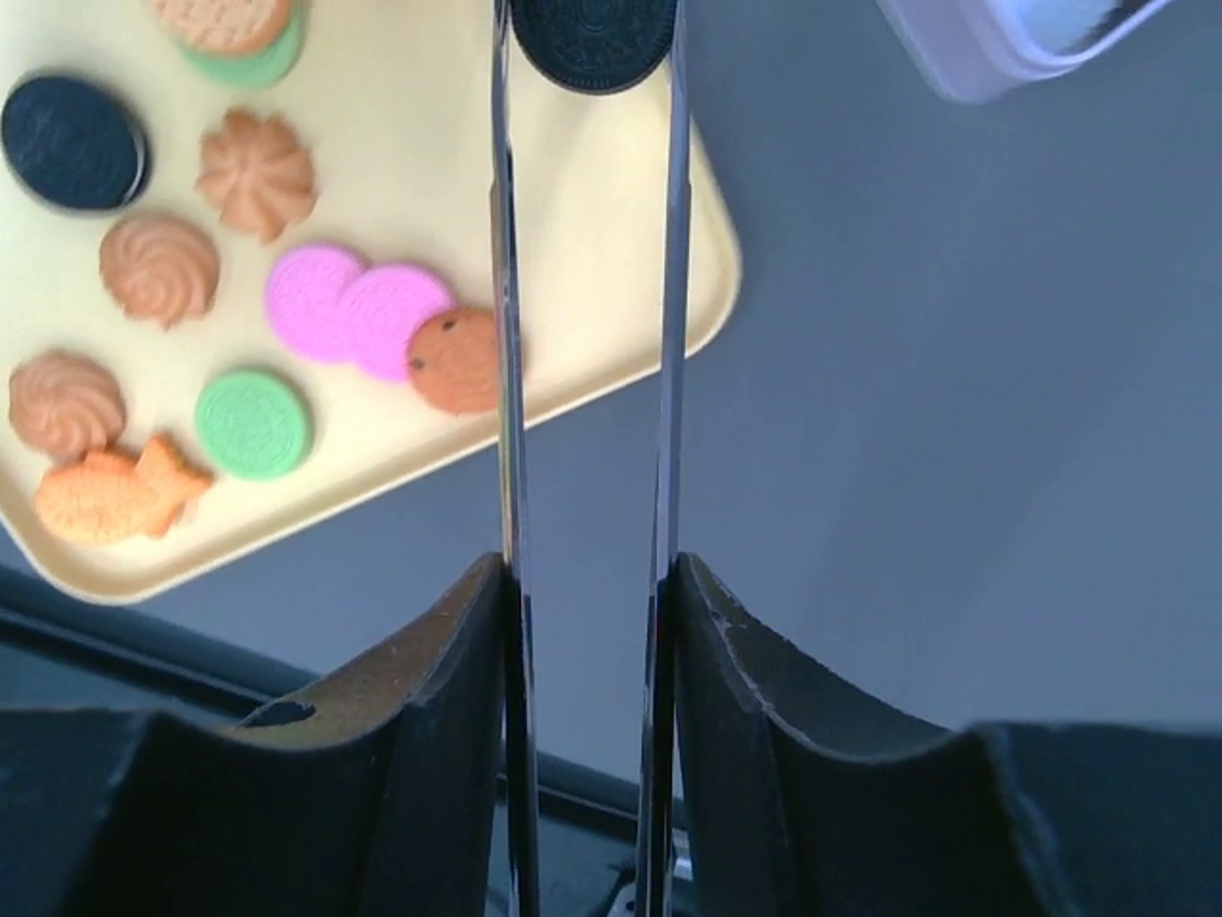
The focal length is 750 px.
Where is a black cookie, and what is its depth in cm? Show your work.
Pixel: (73, 144)
Edge pixels: (48, 199), (101, 91)
Span in the image = sqrt((101 - 48)^2 + (199 - 91)^2) = 120 px
Actual span ≈ 4.2 cm
Distance = focal length * actual span / span in the image = 750 * 4.2 / 120 = 26.2 cm
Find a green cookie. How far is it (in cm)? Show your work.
Pixel: (252, 421)
Edge pixels: (210, 383), (294, 467)
Span in the image = sqrt((294 - 210)^2 + (467 - 383)^2) = 119 px
Actual span ≈ 4.4 cm
Distance = focal length * actual span / span in the image = 750 * 4.4 / 119 = 27.7 cm
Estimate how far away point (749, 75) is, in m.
0.266
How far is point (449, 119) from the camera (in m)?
0.266
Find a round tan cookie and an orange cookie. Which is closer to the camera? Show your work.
Round tan cookie: at (214, 27), depth ≈ 24.0 cm
Orange cookie: at (107, 497), depth ≈ 28.5 cm
Compare the depths: 24.0 < 28.5
Closer to the camera: round tan cookie
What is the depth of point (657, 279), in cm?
28.3
